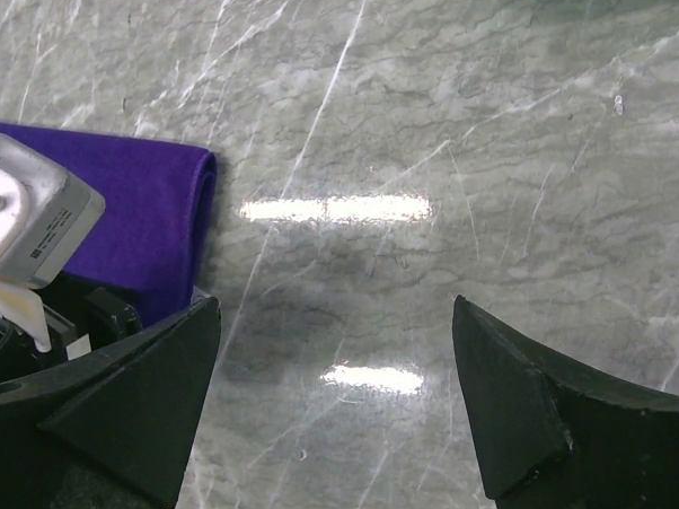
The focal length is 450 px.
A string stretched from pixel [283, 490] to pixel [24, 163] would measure 23.5 cm.
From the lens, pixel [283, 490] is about 28.1 cm away.
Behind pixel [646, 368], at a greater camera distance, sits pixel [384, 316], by 5.3 cm.
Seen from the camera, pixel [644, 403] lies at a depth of 6.3 cm.
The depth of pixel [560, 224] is 22.2 cm.
